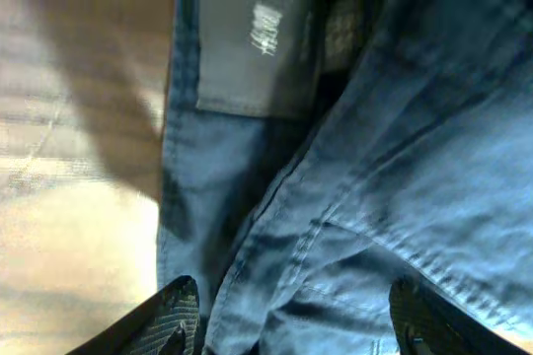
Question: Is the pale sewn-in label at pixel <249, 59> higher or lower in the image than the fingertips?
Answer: Higher.

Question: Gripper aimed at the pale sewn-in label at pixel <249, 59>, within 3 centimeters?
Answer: No.

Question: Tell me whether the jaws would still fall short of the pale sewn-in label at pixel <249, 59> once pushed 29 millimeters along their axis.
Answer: No.

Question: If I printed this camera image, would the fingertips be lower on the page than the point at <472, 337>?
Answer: No.

